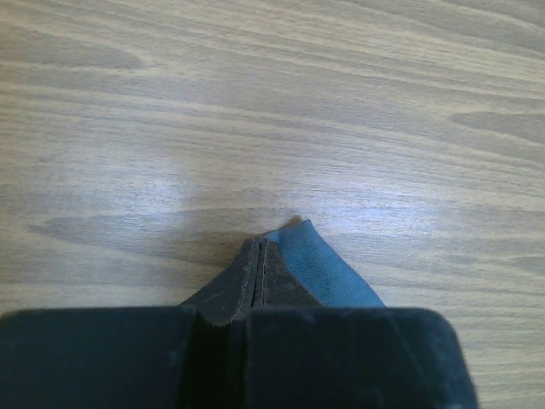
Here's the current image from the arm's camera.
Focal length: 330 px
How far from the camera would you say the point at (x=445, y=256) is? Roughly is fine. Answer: I'd estimate 17 cm.
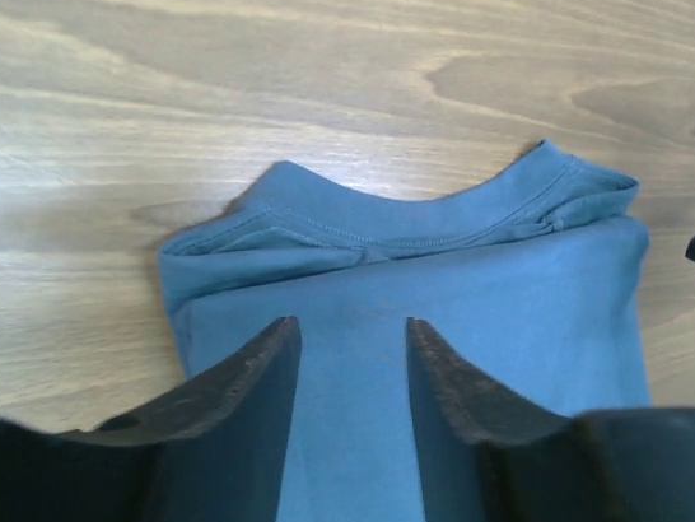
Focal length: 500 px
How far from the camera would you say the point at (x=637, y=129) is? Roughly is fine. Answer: I'd estimate 33 cm.
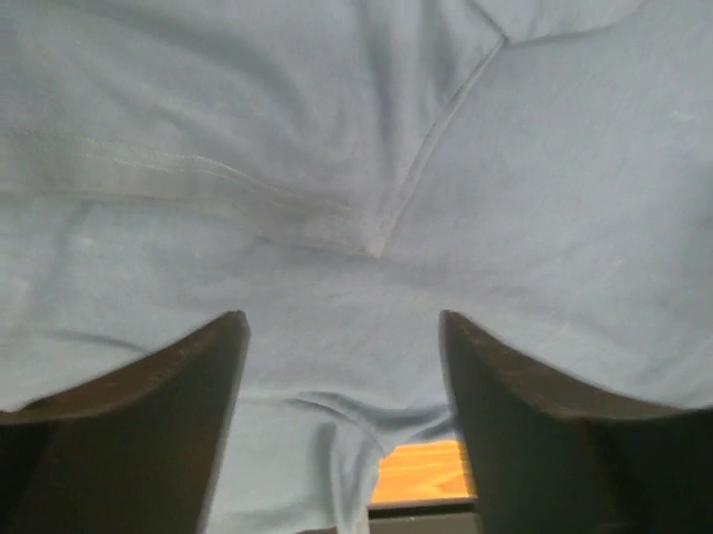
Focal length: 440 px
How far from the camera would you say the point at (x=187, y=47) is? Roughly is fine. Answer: I'd estimate 16 cm.
